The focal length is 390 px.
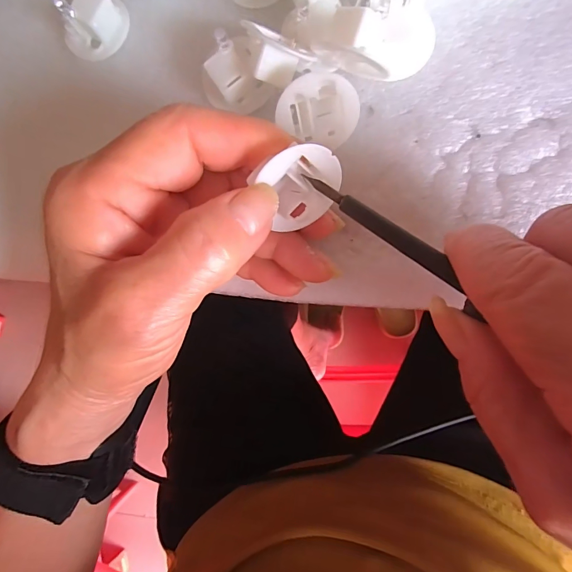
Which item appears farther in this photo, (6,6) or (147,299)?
(6,6)

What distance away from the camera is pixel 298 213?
14.3 centimetres

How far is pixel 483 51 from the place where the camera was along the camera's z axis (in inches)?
6.55

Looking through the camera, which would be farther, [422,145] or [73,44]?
[73,44]

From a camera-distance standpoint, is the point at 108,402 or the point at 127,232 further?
the point at 108,402

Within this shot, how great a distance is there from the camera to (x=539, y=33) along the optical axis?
0.536ft

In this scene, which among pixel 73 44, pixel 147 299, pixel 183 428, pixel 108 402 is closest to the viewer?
pixel 147 299

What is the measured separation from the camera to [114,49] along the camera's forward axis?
0.189 meters

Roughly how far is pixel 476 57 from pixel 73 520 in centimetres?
26.9

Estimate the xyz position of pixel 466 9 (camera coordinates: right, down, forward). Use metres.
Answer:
(0.074, -0.114, 0.169)

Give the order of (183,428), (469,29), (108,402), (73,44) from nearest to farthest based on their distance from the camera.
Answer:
(108,402) → (469,29) → (73,44) → (183,428)

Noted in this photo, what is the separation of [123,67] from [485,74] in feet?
0.534

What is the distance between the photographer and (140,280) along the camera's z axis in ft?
0.360

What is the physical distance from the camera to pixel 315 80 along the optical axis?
0.149 meters

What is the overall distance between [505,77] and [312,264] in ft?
0.362

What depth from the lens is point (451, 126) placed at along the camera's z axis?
0.552 ft

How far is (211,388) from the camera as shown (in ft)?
1.305

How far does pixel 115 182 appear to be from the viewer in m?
0.115

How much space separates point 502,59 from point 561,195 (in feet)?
0.198

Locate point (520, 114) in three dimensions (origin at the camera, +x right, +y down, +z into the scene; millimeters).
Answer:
(94, -69, 164)

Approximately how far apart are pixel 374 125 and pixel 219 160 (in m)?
0.078

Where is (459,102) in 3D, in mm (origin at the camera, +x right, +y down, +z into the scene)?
(71, -76, 167)

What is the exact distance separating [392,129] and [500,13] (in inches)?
2.40
